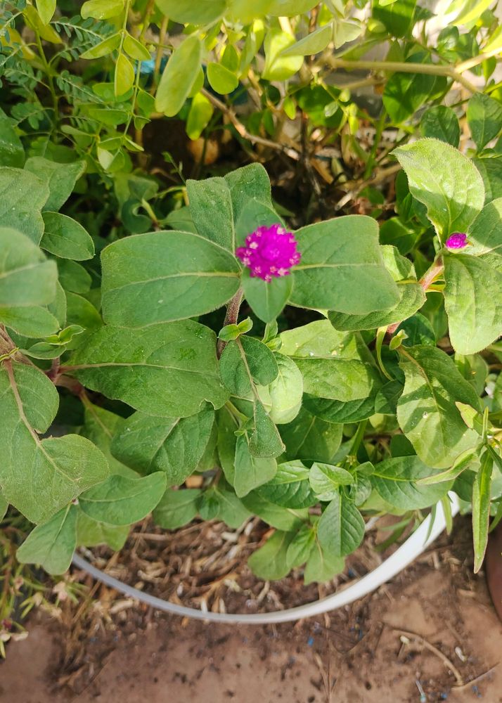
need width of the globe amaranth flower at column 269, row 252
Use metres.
0.020 metres.
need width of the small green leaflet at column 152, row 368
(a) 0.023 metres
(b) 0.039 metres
b
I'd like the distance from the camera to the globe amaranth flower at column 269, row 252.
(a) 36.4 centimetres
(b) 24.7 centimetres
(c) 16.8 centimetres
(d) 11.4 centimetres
b
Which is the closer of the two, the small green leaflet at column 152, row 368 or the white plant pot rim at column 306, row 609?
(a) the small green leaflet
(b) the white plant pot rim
a
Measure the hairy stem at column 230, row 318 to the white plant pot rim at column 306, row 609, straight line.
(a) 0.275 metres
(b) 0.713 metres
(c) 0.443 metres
a
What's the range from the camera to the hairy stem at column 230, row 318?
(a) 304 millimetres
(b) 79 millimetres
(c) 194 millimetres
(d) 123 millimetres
a
